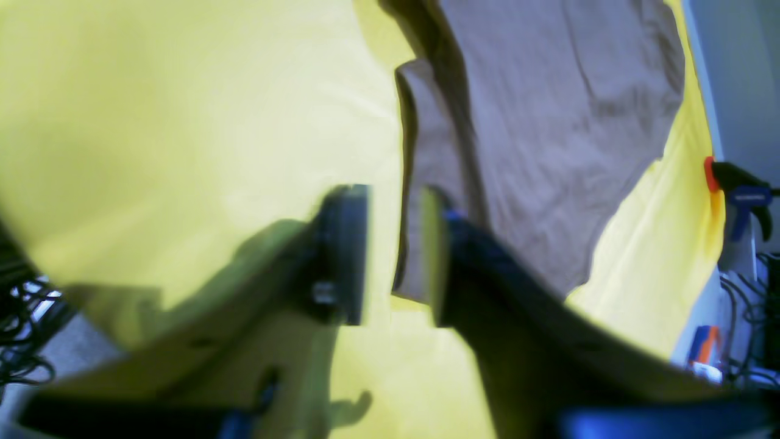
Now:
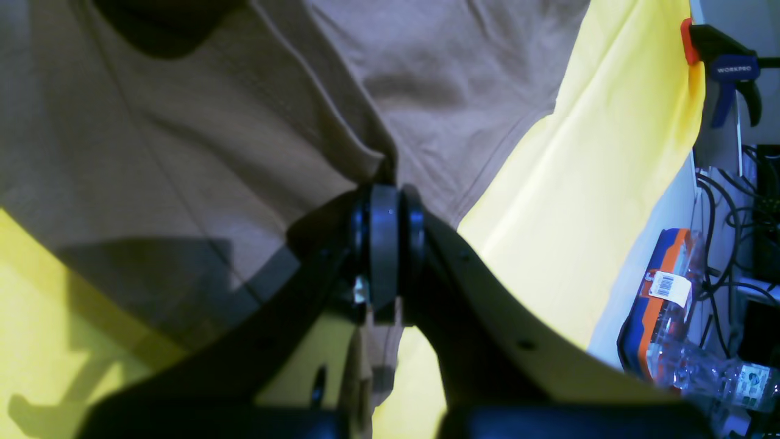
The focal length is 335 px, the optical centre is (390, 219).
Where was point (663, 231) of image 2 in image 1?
[698, 328]
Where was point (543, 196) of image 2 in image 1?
[615, 299]
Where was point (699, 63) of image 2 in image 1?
[719, 191]
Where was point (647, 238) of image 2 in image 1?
[687, 334]
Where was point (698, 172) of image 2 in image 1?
[721, 275]
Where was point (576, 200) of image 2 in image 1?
[636, 302]
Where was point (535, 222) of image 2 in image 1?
[610, 318]
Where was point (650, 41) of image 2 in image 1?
[680, 181]
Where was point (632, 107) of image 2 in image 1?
[671, 229]
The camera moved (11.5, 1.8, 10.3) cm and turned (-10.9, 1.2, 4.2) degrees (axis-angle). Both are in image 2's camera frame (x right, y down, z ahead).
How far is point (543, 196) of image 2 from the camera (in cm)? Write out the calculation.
Match in image 1: (615, 299)
Lens distortion: small
Without the rotation = (615, 299) rotated by (10.9, -1.2, -4.2) degrees = (603, 218)
Shift in x = 603 − 543 = 60 px
Pixels from centre = 603 − 390 = 213 px
Depth = (focal length × move right − pixels from centre × move ahead) ÷ shift = (335 × 11.5 − 213 × 10.3) ÷ 60 = (3852.5 − 2193.9) ÷ 60 = 1658.6 ÷ 60 = 27.6 cm
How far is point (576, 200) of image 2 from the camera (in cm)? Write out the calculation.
Match in image 1: (636, 302)
Lens distortion: small
Without the rotation = (636, 302) rotated by (10.9, -1.2, -4.2) degrees = (623, 219)
Shift in x = 623 − 576 = 47 px
Pixels from centre = 623 − 390 = 233 px
Depth = (focal length × move right − pixels from centre × move ahead) ÷ shift = (335 × 11.5 − 233 × 10.3) ÷ 47 = (3852.5 − 2399.9) ÷ 47 = 1452.6 ÷ 47 = 30.9 cm
